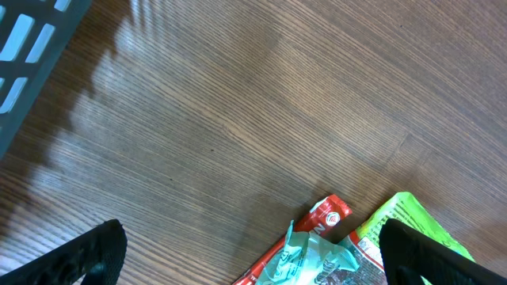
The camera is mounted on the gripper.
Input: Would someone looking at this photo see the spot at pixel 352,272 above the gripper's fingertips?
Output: no
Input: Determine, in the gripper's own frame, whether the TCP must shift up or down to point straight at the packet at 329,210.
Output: down
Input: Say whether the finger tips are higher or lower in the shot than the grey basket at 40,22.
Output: lower
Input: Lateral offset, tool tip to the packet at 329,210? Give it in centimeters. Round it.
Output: right: 7
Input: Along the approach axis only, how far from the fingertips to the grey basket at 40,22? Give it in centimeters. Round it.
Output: 9
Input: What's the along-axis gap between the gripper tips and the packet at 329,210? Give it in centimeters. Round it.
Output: 12
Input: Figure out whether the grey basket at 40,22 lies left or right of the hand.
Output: left
